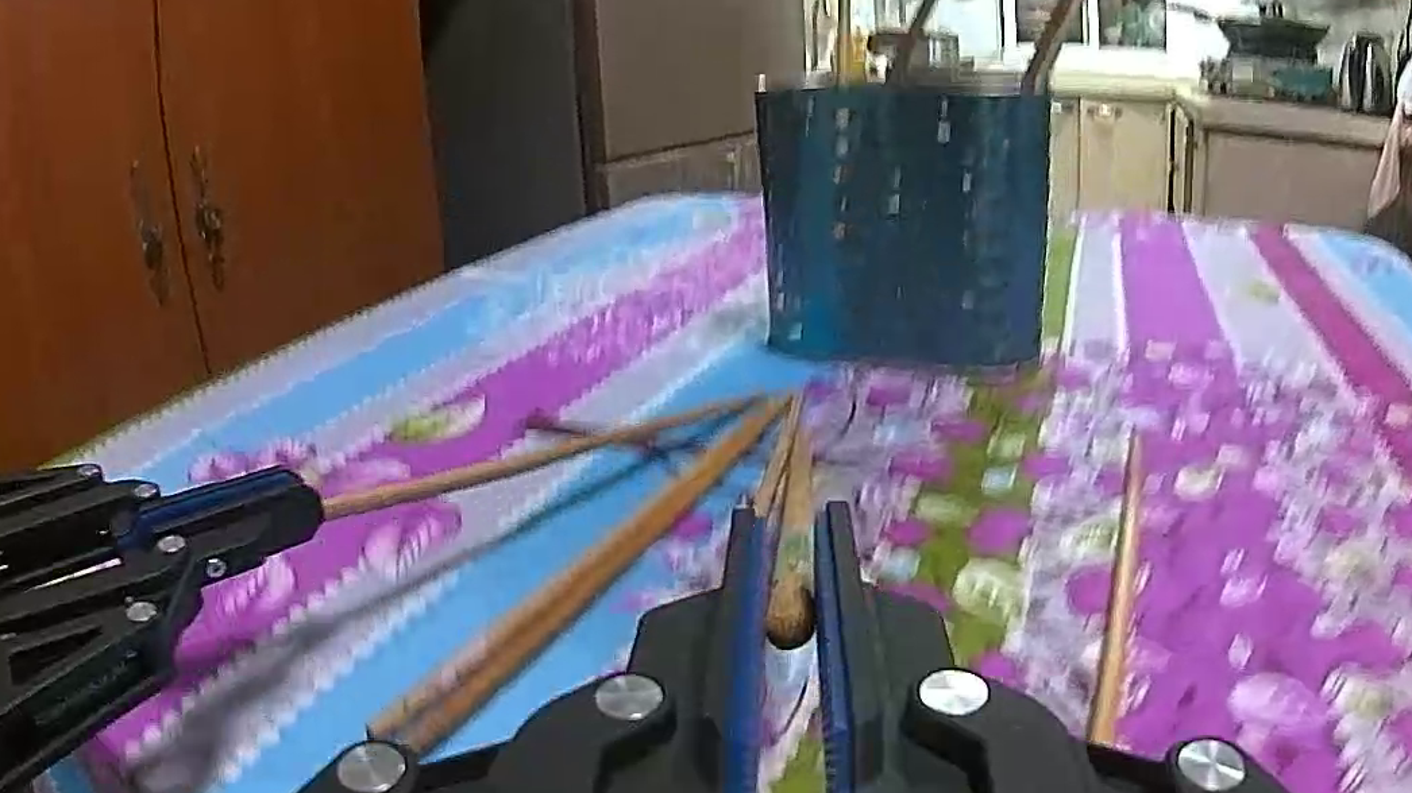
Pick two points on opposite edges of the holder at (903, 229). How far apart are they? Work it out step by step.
Real span ≈ 14.1 cm
Edges: (764, 222), (1047, 229)
Span in the image = sqrt((1047 - 764)^2 + (229 - 222)^2) = 283 px
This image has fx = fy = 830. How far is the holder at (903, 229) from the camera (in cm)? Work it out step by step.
Depth = focal length * real span / span in the image = 830 * 14.1 / 283 = 41.4 cm
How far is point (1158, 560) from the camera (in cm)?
24.4
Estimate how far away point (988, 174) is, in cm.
35.9
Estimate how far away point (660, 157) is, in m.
1.13
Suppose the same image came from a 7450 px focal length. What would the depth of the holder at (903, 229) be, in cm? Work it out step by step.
Depth = focal length * real span / span in the image = 7450 * 14.1 / 283 = 371.2 cm
